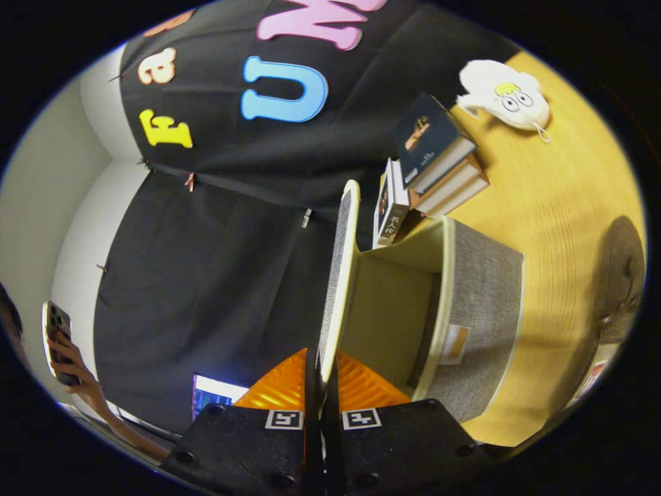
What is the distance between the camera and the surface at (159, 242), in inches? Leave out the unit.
37.5
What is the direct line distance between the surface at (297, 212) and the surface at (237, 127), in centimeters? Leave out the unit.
59.0
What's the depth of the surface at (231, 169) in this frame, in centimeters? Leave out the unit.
97.9
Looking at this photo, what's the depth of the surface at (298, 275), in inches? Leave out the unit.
42.2
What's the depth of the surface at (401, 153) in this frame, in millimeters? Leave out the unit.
425
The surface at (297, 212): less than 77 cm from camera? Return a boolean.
False
